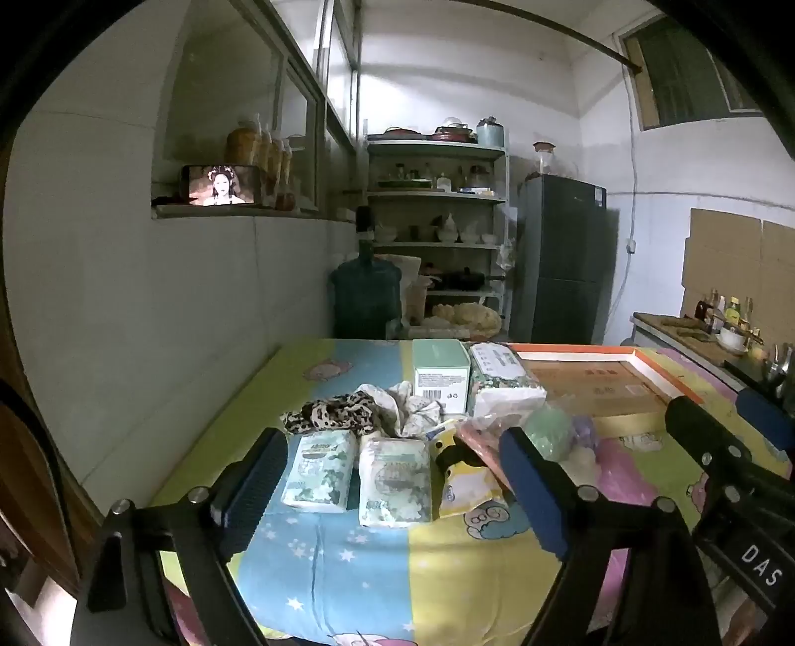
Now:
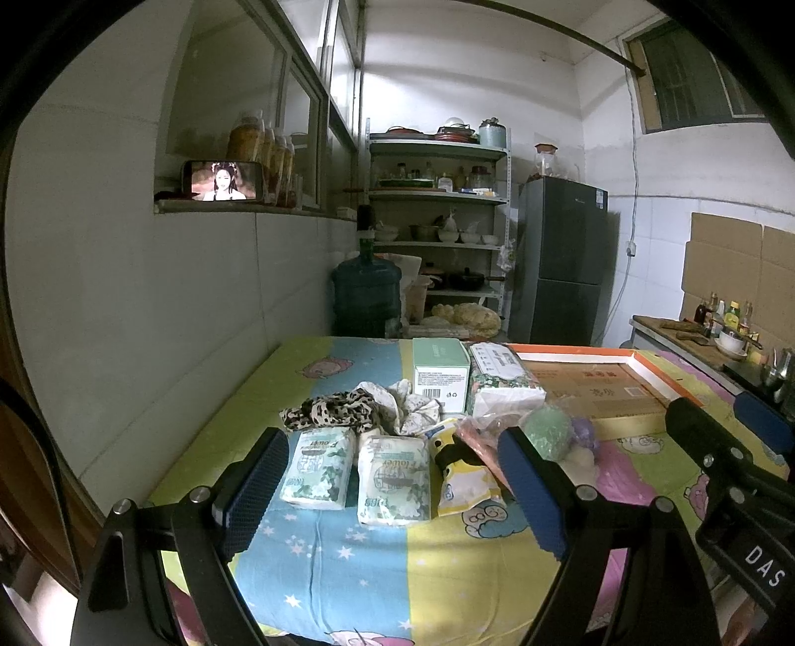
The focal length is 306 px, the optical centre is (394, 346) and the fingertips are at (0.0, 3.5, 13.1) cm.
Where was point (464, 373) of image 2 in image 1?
[465, 374]
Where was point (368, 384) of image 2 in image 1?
[368, 387]
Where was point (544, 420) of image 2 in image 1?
[545, 419]
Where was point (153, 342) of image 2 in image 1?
[156, 344]
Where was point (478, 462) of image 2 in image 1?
[479, 463]
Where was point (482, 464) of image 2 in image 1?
[483, 465]
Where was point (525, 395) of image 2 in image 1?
[526, 395]
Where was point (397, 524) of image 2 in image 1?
[398, 527]
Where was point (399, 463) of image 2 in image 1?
[400, 465]
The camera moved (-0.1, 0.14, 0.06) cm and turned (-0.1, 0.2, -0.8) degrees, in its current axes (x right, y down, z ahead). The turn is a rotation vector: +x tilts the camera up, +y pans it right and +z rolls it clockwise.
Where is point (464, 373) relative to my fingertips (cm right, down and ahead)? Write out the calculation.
In image 1: (465, 374)
Lens distortion: small
With the camera's turn undone = (465, 374) rotated by (0.1, -0.2, 0.8) degrees = (463, 374)
Parallax in x = 463 - 464 = -1 px, too small to triangulate
Depth by eye: about 34.0 cm
Right of the camera: about 8.0 cm
Down from the camera: about 3.0 cm
Offset = (right, down, depth) - fingertips = (8.0, 3.0, 34.0) - (0.0, 3.5, 13.1) = (8.0, -0.5, 20.9) cm
Between the fingers? no
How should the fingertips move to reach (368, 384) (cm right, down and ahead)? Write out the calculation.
In image 1: (368, 387)
Lens distortion: small
With the camera's turn undone = (368, 387) rotated by (0.1, -0.2, 0.8) degrees = (366, 386)
Parallax in x = 366 - 368 = -2 px, too small to triangulate
Depth by eye: about 32.0 cm
Right of the camera = (x - centre x) * depth / focal length = (368 - 394) * 32.0 / 306 = -2.7 cm
Down from the camera = (y - centre y) * depth / focal length = (384 - 346) * 32.0 / 306 = 4.0 cm
Offset = (right, down, depth) - fingertips = (-2.7, 4.0, 32.0) - (0.0, 3.5, 13.1) = (-2.7, 0.5, 18.9) cm
Between the fingers? no
